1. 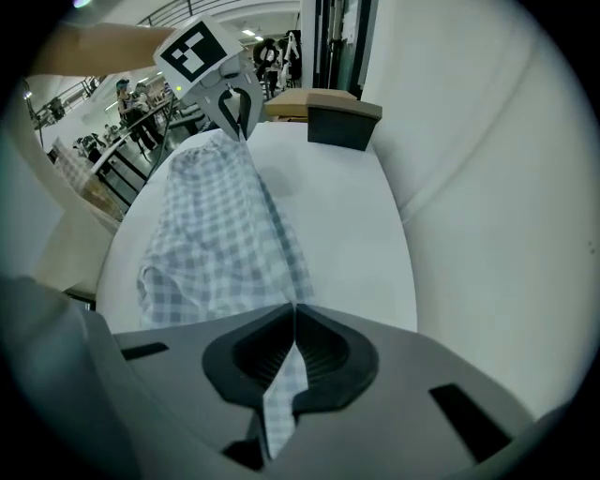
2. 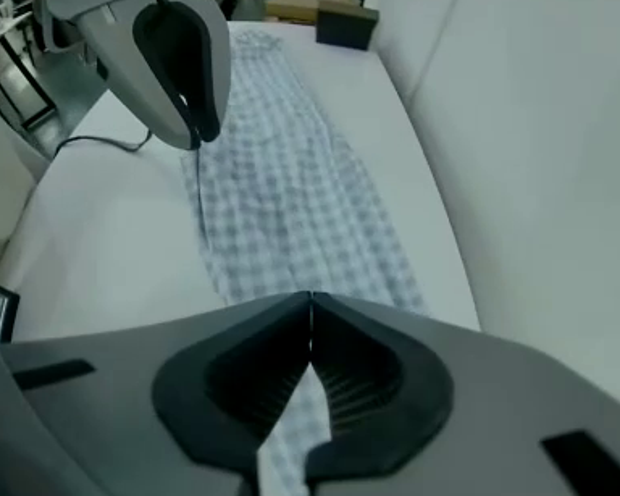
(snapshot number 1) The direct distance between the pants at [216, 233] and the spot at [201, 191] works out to 102 mm.
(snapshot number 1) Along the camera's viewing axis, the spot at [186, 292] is 136 mm out.
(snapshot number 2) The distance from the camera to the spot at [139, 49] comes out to 91 mm.
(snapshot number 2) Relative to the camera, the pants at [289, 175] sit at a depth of 303 mm.
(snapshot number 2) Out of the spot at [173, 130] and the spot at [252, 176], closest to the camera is the spot at [173, 130].
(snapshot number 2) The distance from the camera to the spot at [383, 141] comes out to 356 mm.
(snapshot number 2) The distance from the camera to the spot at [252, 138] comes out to 316 mm.
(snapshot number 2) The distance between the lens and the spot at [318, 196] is 299 mm.
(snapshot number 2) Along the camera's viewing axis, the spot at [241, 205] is 269 mm out.
